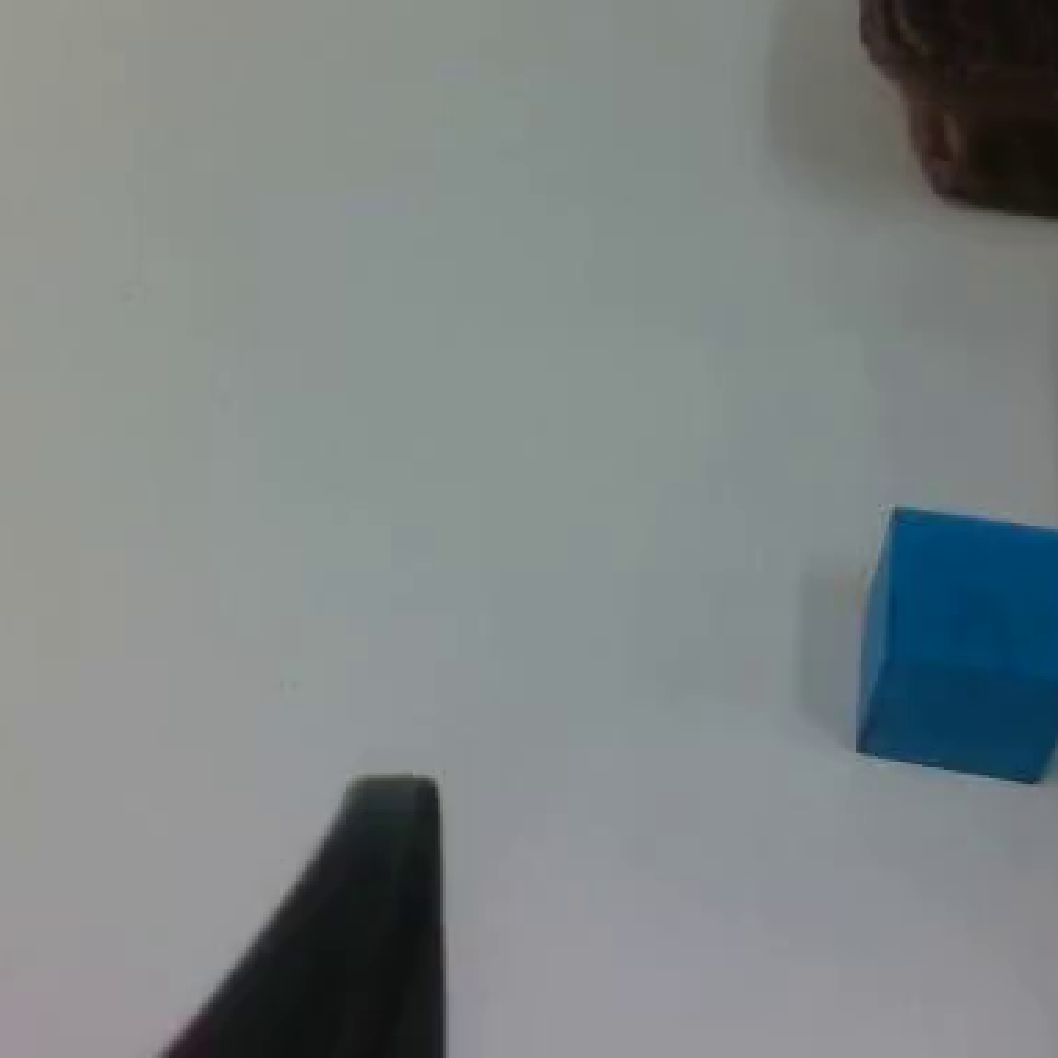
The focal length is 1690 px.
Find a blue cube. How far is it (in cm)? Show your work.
Pixel: (967, 641)
Edge pixels: (957, 770), (993, 521)
Apparent span = sqrt((993 - 957)**2 + (770 - 521)**2) = 252 px
Real span ~ 6.7 cm
Distance = focal length * real span / apparent span = 1690 * 6.7 / 252 = 44.9 cm
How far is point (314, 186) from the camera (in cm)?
62.0
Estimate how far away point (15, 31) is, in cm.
68.5
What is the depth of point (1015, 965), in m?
0.419
